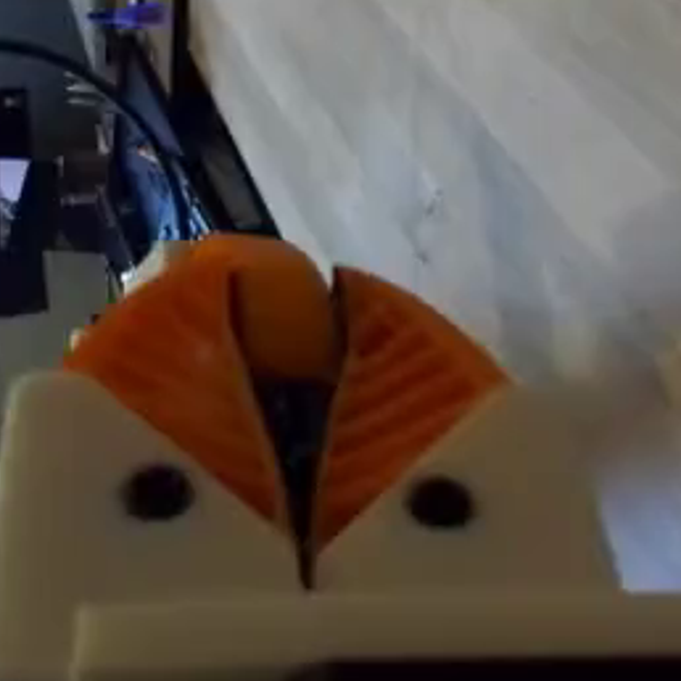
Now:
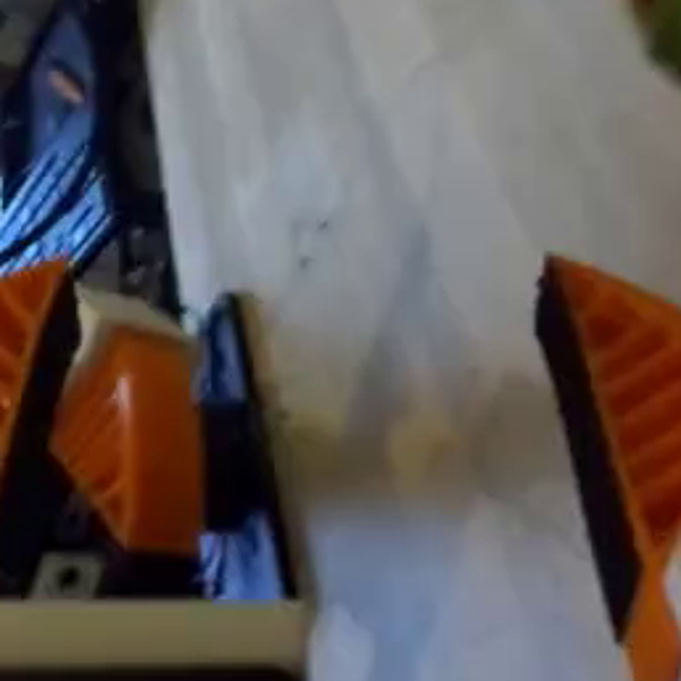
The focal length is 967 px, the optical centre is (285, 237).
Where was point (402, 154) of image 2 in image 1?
[475, 108]
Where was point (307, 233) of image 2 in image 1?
[420, 226]
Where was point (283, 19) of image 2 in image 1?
[319, 18]
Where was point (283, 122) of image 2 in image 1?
[355, 120]
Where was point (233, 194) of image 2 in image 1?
[336, 207]
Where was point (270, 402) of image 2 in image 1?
hidden
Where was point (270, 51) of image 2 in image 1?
[318, 54]
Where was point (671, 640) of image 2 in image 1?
on the gripper
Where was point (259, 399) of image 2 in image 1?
hidden
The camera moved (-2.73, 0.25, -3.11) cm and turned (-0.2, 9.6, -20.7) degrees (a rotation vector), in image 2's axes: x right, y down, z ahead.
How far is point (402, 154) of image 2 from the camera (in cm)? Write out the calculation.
Match in image 1: (475, 108)
Lens distortion: small
With the camera's turn undone = (475, 108) rotated by (0.2, -9.6, 20.7) degrees = (347, 153)
Disparity in x = 347 - 402 = -55 px
Pixels from centre = 347 - 285 = 62 px
Depth = (focal length * move right - pixels from centre * move ahead) / disparity = (967 * (-2.73) - 62 * (-3.11)) / (-55) = (-2639.91 - (-192.82)) / (-55) = -2447.09 / (-55) = 44.5 cm
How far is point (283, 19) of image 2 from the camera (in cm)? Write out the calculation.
Match in image 1: (319, 18)
Lens distortion: small
With the camera's turn undone = (319, 18) rotated by (0.2, -9.6, 20.7) degrees = (236, 11)
Disparity in x = 236 - 283 = -47 px
Pixels from centre = 236 - 285 = -49 px
Depth = (focal length * move right - pixels from centre * move ahead) / disparity = (967 * (-2.73) - (-49) * (-3.11)) / (-47) = (-2639.91 - 152.39) / (-47) = -2792.3 / (-47) = 59.4 cm
